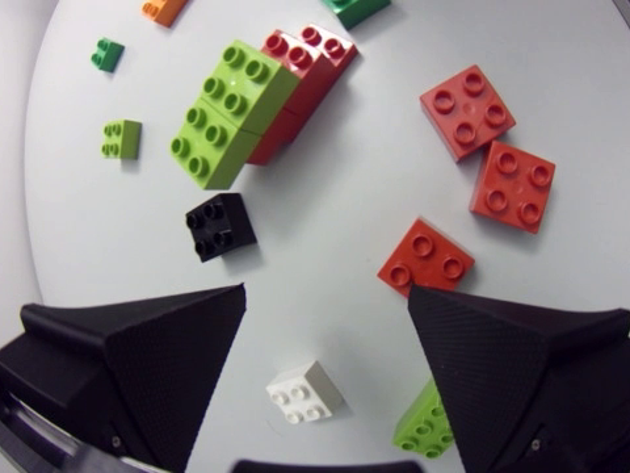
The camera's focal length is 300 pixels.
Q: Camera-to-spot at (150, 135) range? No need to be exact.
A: ~20 centimeters
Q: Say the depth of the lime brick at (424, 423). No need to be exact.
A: ~13 centimeters
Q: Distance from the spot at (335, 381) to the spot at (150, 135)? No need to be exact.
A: ~22 centimeters
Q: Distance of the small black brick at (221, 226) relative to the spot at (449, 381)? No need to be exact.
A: ~13 centimeters
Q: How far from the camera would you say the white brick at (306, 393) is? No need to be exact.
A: ~15 centimeters
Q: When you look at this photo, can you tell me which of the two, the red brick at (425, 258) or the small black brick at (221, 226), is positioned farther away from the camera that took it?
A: the small black brick
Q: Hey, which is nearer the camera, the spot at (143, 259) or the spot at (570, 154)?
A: the spot at (570, 154)
